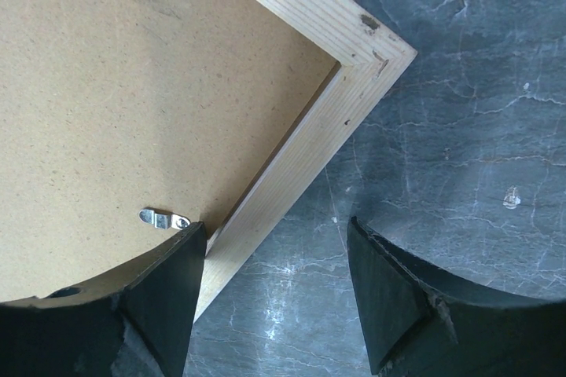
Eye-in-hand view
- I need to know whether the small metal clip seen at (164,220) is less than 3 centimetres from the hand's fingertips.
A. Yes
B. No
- B. No
